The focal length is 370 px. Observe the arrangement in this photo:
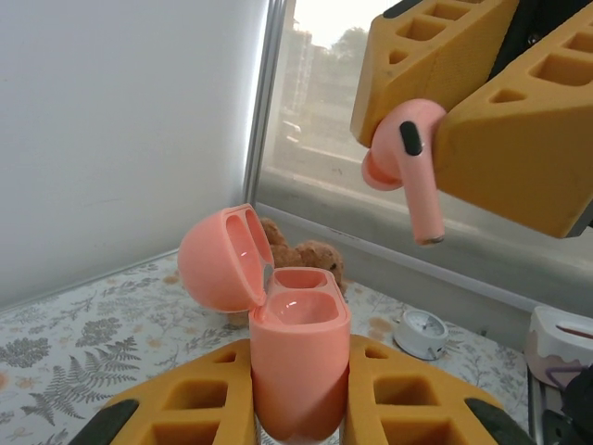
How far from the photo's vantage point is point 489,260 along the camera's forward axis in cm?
79.1

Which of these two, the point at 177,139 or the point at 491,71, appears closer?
the point at 491,71

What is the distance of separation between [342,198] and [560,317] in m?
0.515

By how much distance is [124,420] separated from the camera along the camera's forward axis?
59mm

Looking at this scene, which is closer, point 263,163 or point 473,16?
point 473,16

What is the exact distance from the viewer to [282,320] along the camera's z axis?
0.245 ft

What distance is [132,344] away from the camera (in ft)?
1.733

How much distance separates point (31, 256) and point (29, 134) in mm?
206

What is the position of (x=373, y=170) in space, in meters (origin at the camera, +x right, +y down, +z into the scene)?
(0.019, -0.012, 0.087)

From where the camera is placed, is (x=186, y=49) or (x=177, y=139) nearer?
(x=186, y=49)

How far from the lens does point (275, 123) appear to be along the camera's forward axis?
98.1cm

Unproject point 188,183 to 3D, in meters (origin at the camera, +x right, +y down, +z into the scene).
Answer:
(-0.247, -0.094, 0.864)

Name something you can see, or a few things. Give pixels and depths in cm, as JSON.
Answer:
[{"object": "pink earbud", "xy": [417, 171], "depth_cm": 7.1}, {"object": "lid", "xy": [226, 260], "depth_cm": 6.8}, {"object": "pink charging case", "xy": [302, 351], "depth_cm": 6.7}]

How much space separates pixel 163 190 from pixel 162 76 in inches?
9.38

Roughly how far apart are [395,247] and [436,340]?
0.323 meters

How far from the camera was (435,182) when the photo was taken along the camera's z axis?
75 millimetres

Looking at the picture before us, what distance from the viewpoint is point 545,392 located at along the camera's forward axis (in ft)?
1.924

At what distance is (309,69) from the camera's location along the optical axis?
0.897 m
